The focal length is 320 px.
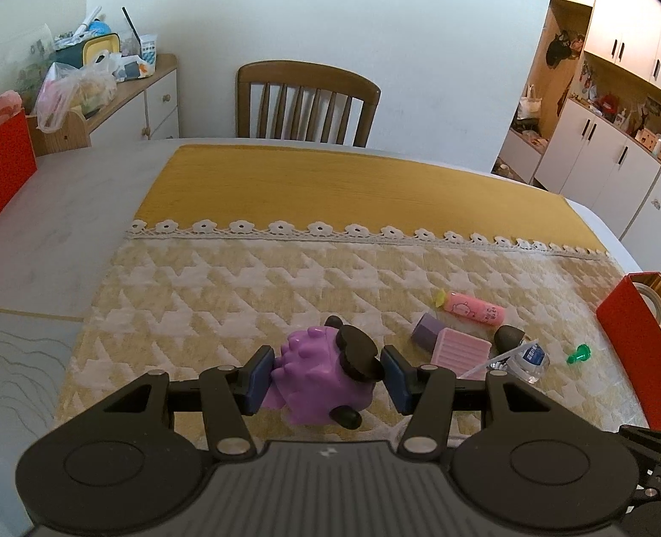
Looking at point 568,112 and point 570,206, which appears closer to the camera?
point 570,206

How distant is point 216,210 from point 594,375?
40.0 centimetres

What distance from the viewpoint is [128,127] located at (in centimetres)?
52.4

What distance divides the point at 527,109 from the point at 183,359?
10.664 feet

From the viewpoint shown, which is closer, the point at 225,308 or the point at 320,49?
the point at 225,308

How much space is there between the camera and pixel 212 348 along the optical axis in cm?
18.8

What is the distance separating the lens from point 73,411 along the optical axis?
5.19 inches

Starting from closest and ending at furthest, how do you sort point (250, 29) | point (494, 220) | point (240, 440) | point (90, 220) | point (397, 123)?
point (240, 440) < point (90, 220) < point (494, 220) < point (250, 29) < point (397, 123)

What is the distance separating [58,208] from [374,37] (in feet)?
3.260

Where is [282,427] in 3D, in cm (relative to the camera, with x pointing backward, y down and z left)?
(-16.0, 8.8, 2.7)

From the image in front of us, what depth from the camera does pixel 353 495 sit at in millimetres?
44

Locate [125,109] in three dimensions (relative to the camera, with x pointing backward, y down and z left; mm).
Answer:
(-490, -329, 415)

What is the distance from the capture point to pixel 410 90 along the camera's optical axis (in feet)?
3.214

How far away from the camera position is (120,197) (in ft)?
0.929

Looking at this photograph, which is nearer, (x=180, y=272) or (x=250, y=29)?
(x=180, y=272)

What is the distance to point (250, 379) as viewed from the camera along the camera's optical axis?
0.344 ft

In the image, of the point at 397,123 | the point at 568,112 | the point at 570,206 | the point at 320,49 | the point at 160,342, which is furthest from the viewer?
the point at 568,112

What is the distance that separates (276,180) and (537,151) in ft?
8.944

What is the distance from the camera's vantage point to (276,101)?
3.063 ft

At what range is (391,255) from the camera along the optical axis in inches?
11.00

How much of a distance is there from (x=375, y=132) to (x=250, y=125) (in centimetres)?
44.9

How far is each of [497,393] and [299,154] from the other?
37.6cm

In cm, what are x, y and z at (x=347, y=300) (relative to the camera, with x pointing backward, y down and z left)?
(-23.5, 2.4, -1.3)
